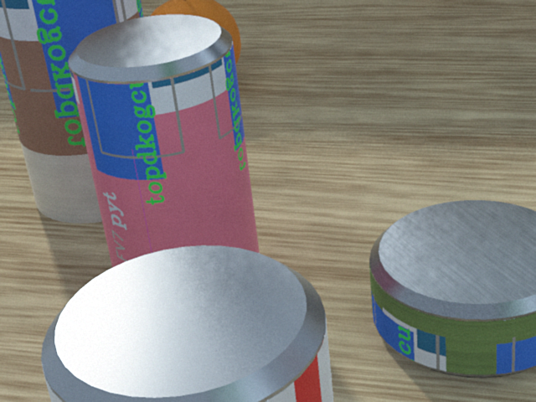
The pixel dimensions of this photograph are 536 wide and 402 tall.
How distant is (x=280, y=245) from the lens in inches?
18.80

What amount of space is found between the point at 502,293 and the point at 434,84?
283mm

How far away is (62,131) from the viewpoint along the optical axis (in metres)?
0.491

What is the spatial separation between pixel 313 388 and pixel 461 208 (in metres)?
0.222

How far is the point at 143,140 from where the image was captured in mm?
377

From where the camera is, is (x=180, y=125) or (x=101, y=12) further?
(x=101, y=12)

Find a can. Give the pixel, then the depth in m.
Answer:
(165, 135), 0.376 m

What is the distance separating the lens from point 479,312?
0.361 metres

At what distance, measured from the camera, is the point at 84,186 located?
1.659 feet

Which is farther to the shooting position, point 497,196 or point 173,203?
point 497,196

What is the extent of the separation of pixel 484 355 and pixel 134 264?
172 mm

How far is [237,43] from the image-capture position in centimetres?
63.9

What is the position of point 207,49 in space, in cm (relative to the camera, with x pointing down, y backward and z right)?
(-5.8, -37.6, -2.3)

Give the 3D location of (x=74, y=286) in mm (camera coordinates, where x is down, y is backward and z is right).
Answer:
(41, -465, -92)

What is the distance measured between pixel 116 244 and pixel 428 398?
0.142 metres

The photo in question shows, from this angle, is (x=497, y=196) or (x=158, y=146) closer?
(x=158, y=146)

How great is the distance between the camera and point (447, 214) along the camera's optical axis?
0.419 meters

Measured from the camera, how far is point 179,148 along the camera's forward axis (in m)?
0.381
